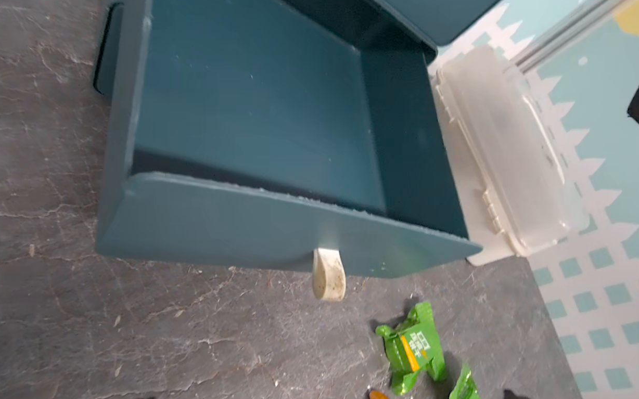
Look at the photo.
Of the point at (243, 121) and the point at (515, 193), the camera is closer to the point at (243, 121).
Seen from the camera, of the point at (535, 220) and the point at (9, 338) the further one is the point at (535, 220).
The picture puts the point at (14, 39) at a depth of 224 mm.
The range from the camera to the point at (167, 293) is 213 mm.
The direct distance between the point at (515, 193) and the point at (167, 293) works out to 399 mm.
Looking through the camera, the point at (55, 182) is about 203 mm away.
